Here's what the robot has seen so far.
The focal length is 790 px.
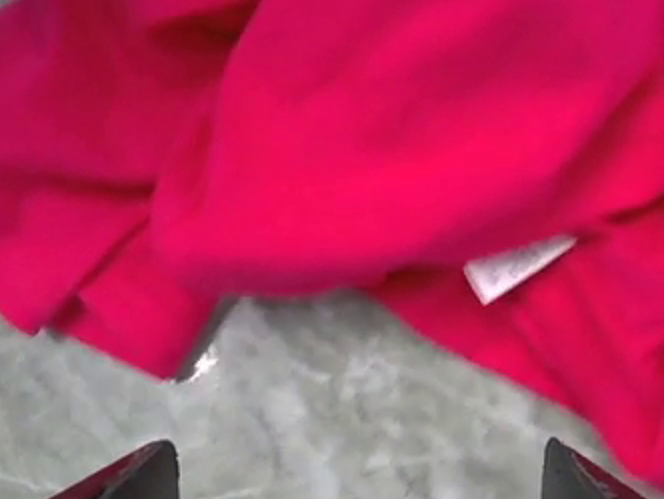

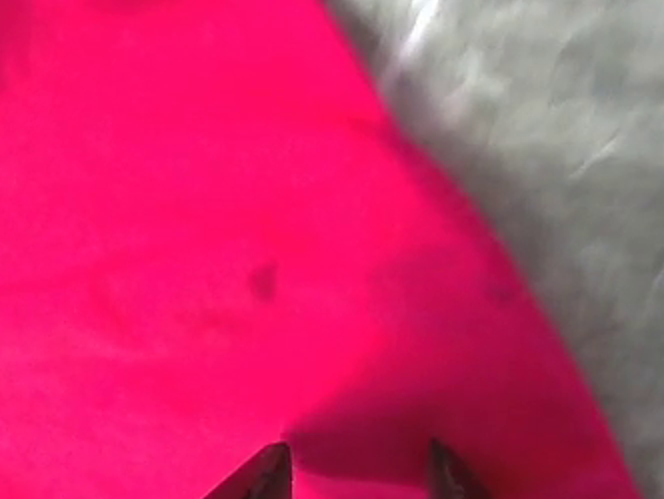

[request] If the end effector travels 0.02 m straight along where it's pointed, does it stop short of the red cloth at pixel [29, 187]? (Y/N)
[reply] Y.
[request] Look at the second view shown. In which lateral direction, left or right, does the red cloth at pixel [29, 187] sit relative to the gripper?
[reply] Left.
